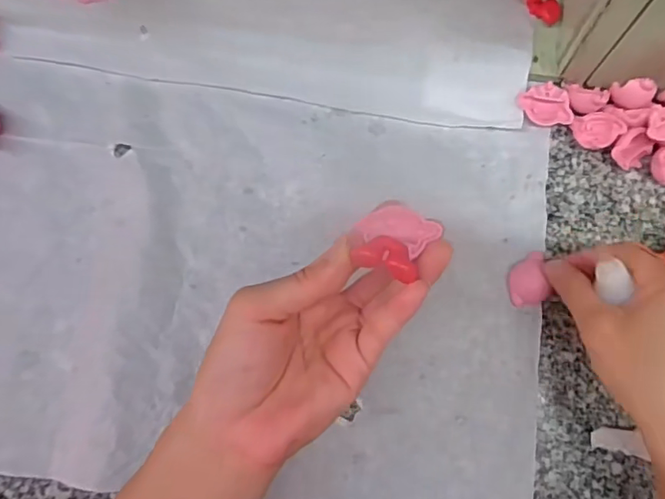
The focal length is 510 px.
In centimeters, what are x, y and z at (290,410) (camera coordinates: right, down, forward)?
(-1.7, 7.0, 22.9)

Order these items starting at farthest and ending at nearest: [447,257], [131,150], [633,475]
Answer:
[131,150] → [633,475] → [447,257]

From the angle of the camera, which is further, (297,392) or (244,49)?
(244,49)

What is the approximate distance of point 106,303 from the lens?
34.2 cm

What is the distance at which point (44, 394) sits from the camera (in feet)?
1.139

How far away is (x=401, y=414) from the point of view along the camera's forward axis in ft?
1.074

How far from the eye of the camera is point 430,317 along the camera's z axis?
1.102 ft

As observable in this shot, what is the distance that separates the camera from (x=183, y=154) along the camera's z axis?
1.187 ft

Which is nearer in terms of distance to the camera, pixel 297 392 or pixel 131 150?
pixel 297 392

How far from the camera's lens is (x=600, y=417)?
1.028ft

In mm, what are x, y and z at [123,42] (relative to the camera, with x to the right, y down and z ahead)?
(-143, -144, 378)

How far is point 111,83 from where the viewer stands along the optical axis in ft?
1.243

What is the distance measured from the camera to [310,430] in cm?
23.4

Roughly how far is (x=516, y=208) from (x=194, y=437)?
0.790 feet

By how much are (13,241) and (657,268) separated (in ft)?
1.312

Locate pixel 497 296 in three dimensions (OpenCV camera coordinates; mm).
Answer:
(111, 31, 333)

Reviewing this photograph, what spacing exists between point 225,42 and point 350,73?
9.0 centimetres

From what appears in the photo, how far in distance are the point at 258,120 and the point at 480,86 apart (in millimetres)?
155

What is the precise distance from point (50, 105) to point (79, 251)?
0.108 metres

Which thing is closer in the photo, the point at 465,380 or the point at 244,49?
the point at 465,380

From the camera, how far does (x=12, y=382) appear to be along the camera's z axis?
35.1cm

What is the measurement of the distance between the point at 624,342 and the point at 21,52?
438 mm

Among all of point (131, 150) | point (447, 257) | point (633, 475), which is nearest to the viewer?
point (447, 257)
